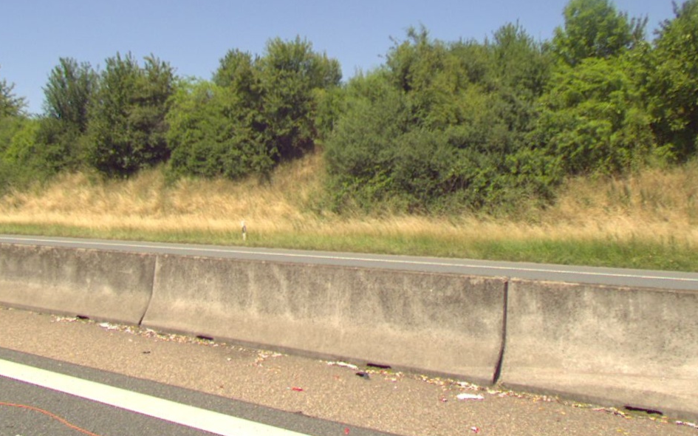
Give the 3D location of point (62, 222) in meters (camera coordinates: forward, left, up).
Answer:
(36.64, 14.74, -0.24)

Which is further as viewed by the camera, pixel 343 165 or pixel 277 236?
pixel 343 165

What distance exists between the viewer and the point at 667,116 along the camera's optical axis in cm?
2756

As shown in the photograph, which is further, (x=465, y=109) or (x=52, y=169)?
(x=52, y=169)

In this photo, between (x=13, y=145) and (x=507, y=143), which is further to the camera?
(x=13, y=145)

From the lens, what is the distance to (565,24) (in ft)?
144

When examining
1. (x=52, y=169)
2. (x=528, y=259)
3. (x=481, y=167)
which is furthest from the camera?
(x=52, y=169)

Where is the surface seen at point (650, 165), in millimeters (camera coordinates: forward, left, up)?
(28050, -10871, 1874)

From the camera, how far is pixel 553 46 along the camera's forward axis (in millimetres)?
41105

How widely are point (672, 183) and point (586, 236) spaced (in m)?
5.43

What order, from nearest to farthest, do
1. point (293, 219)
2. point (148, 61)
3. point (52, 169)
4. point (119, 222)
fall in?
point (293, 219)
point (119, 222)
point (148, 61)
point (52, 169)

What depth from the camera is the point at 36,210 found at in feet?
145

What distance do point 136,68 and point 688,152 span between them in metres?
32.8

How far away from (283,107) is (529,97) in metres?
13.4

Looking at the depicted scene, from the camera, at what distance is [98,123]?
43794 mm

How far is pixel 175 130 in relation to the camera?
4210cm

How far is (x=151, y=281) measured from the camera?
7934 millimetres

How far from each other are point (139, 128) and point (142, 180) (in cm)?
355

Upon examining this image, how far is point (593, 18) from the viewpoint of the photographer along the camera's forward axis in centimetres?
3862

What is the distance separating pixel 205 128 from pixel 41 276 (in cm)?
3269

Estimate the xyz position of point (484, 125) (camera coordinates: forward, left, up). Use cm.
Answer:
(2995, -531, 362)

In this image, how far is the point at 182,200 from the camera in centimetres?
3874

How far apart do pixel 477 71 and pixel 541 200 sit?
785cm
